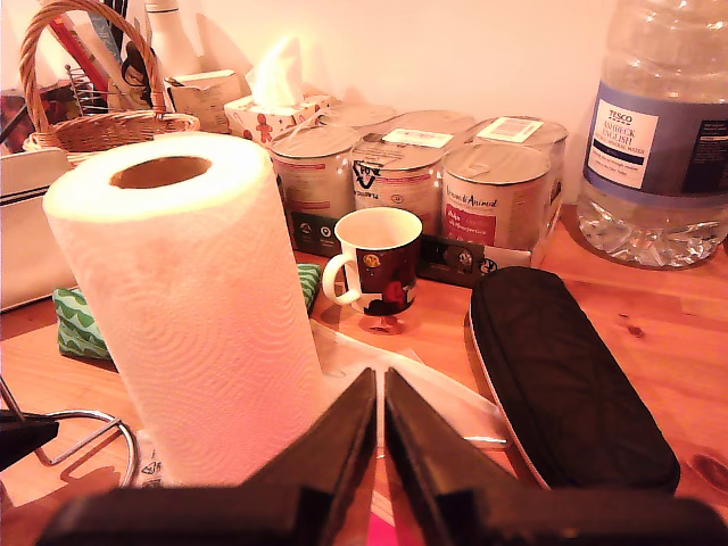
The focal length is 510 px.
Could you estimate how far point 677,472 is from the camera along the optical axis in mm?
297

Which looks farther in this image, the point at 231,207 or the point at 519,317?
the point at 519,317

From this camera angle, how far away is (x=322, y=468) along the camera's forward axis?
0.083 m

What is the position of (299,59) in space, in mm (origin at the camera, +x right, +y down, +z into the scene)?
(-96, -288, 688)

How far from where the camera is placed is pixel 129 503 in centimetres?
5.5

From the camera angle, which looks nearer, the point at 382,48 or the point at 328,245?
the point at 328,245

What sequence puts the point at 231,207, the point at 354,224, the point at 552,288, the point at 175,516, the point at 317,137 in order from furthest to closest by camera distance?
the point at 317,137, the point at 354,224, the point at 552,288, the point at 231,207, the point at 175,516

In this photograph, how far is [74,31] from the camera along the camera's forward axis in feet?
2.394

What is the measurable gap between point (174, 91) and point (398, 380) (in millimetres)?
705

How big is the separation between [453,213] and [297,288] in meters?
0.249

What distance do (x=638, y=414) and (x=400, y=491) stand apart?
0.278 meters

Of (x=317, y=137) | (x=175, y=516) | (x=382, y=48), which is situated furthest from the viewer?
(x=382, y=48)

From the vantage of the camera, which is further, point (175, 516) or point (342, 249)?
point (342, 249)

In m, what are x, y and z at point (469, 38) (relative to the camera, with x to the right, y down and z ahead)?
(0.117, -0.285, 0.619)

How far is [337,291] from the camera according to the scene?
1.609 feet

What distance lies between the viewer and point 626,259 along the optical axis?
1.853 feet

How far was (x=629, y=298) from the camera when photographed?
20.11 inches

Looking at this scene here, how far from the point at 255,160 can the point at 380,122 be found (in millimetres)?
394

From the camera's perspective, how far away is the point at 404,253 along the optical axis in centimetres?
46.4

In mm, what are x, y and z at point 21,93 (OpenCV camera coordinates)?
(-547, -284, 802)

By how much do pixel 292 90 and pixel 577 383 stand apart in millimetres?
524

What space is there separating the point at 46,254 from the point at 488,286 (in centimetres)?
45.2

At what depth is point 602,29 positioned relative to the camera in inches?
22.07
